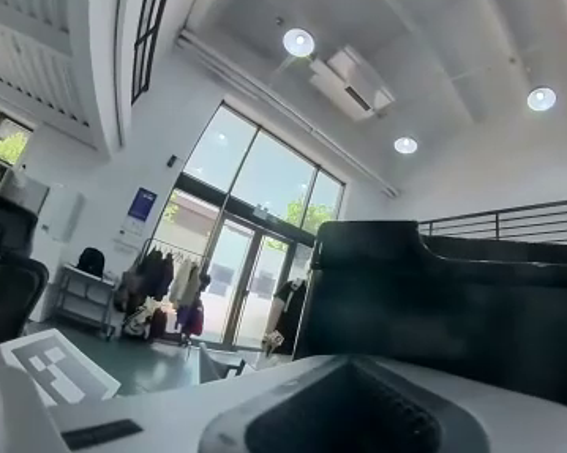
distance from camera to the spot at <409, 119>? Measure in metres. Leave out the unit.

4.734

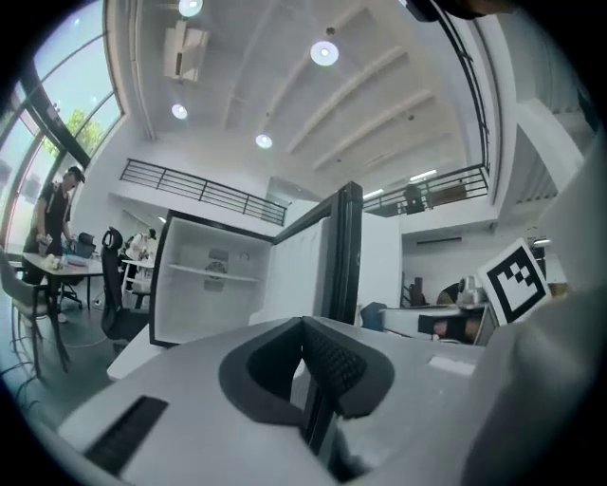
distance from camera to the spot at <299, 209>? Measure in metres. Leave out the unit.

4.325

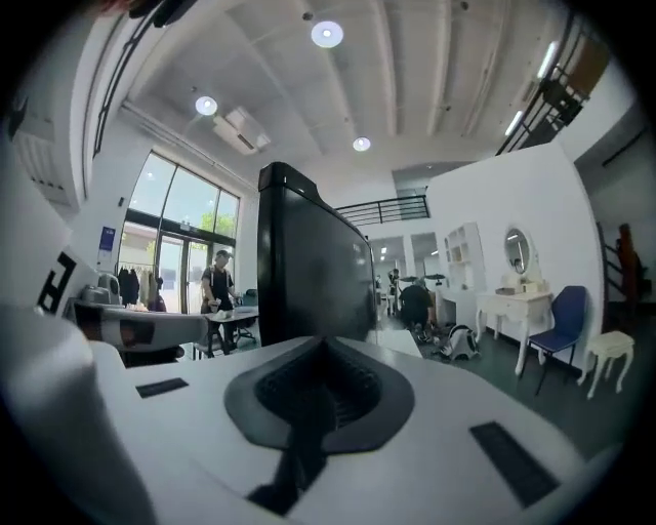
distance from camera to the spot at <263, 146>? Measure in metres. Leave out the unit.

4.345

